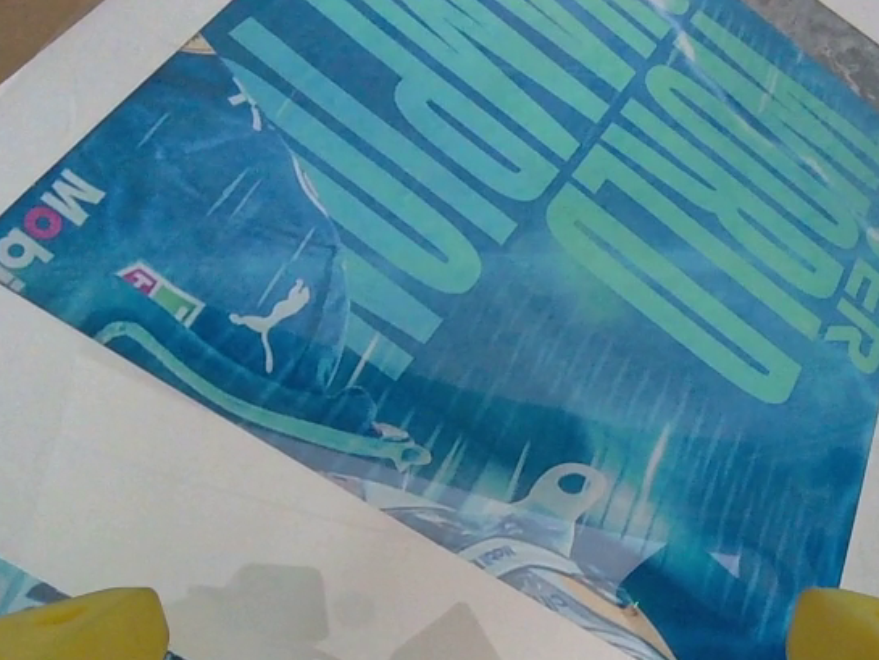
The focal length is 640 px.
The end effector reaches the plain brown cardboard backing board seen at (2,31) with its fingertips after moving thirteen centimetres left, nine centimetres up and thirteen centimetres forward.
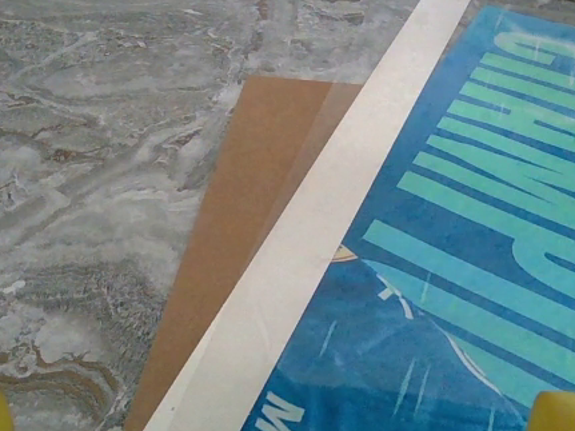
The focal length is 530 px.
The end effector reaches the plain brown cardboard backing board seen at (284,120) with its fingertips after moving one centimetre right, one centimetre up and sixteen centimetres forward.
